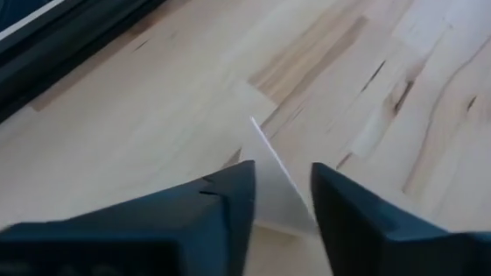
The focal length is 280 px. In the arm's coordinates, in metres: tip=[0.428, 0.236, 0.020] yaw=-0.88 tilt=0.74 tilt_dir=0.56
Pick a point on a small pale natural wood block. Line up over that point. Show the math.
Small pale natural wood block: at (273, 185)
Going straight down, the gripper lands at: (269, 188)
Error right in the image ≈ 0.002 m
Error up in the image ≈ 0.001 m
Image right, in the arm's axes = (cos(yaw), sin(yaw)) = (cos(-0.88), sin(-0.88)) = (0.637, -0.771)
Image up, in the arm's axes = (-sin(yaw), cos(yaw)) = (0.771, 0.637)
Move = error right · image right + error up · image up = 0.002 · (0.637, -0.771) + 0.001 · (0.771, 0.637) = (0.002, -0.001) m
Goal = tip + move = (0.428, 0.236) + (0.002, -0.001) = (0.430, 0.235) m
Distance to move = √(0.002² + (-0.001)²) = 0.002 m
Already lined up (within 0.02 m)? 0.002 < 0.02, so yes
